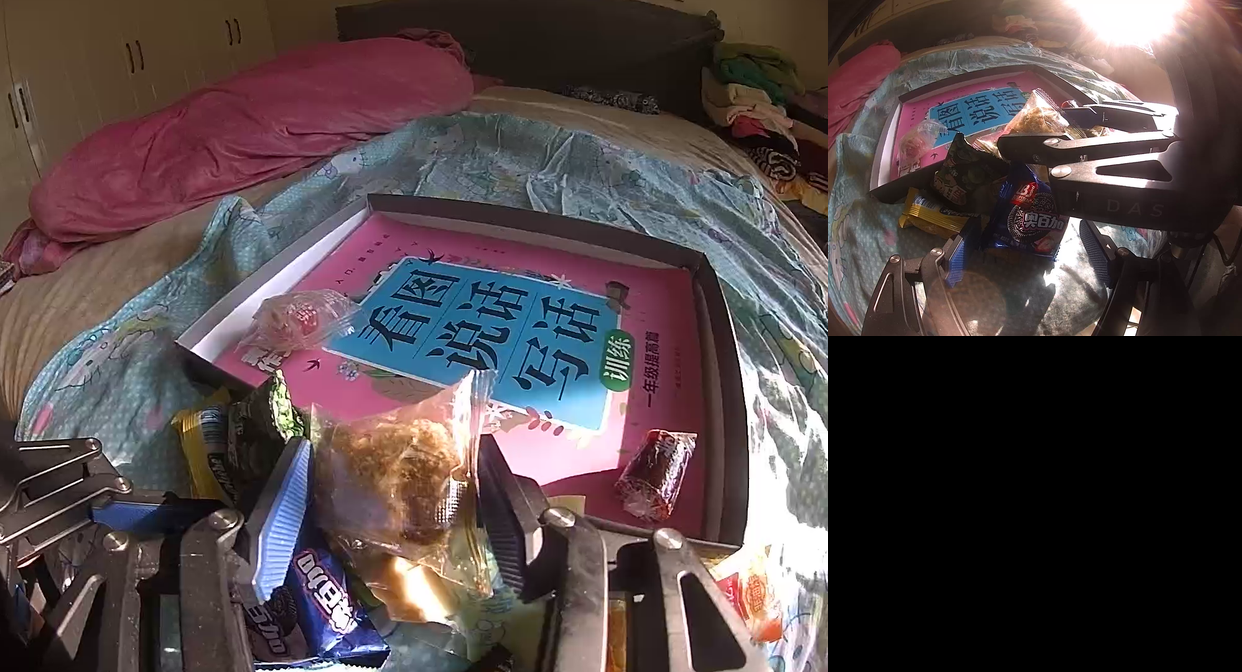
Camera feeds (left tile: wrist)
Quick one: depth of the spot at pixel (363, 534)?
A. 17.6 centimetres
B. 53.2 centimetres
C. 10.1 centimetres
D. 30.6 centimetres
C
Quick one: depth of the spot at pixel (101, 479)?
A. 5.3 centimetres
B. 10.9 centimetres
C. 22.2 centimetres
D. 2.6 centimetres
B
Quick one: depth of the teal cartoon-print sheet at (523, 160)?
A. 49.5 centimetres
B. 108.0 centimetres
A
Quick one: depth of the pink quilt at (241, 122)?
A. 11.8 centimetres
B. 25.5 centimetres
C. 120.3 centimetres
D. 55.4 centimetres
D
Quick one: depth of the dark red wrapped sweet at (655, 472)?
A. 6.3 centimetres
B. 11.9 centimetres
B
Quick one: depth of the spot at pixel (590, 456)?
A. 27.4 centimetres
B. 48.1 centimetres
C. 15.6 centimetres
C
